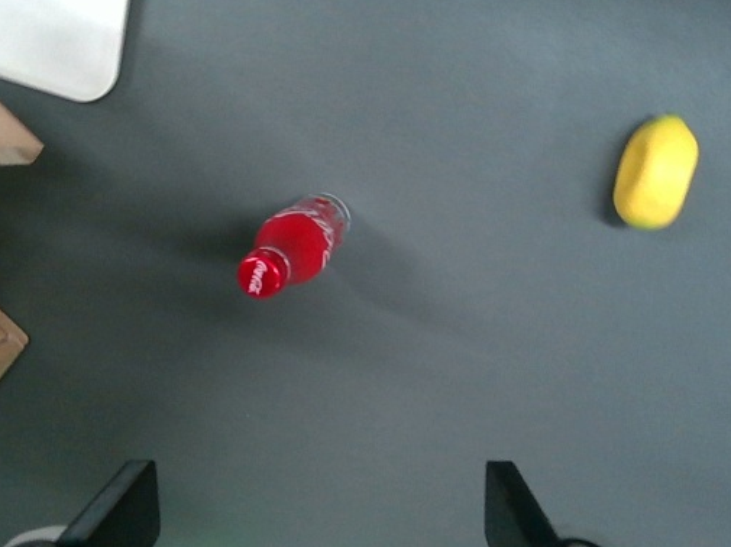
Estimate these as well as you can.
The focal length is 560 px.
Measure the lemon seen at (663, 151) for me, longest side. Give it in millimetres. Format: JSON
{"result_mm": 87}
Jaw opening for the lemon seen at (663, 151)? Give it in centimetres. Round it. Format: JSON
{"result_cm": 5}
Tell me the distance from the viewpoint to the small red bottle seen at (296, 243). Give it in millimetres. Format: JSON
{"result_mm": 369}
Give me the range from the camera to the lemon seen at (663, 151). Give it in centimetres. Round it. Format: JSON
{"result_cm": 41}
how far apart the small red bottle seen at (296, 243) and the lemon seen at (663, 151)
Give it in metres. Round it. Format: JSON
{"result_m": 0.28}
